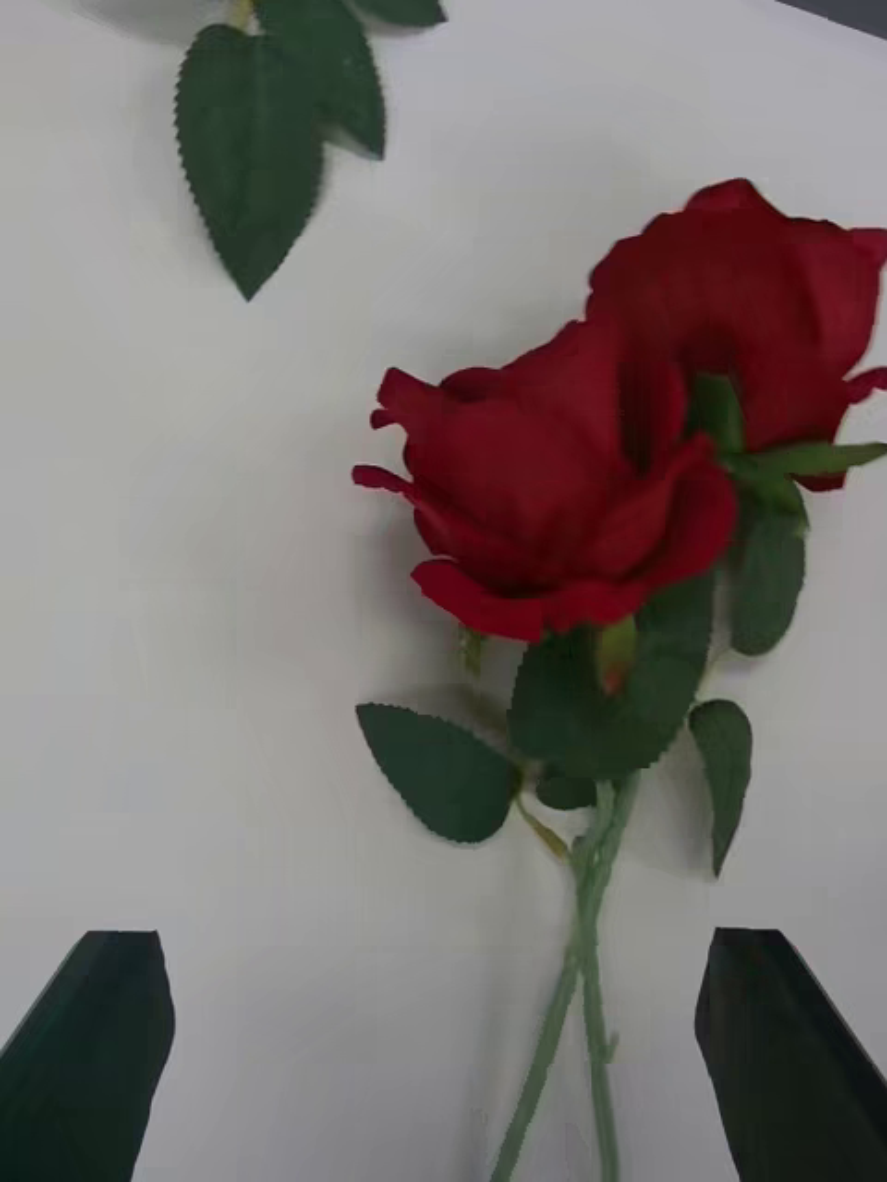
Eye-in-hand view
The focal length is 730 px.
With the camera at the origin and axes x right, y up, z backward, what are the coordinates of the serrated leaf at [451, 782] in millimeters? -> (4, -56, -214)
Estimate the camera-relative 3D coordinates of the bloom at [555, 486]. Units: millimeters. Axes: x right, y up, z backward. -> (24, 22, -151)
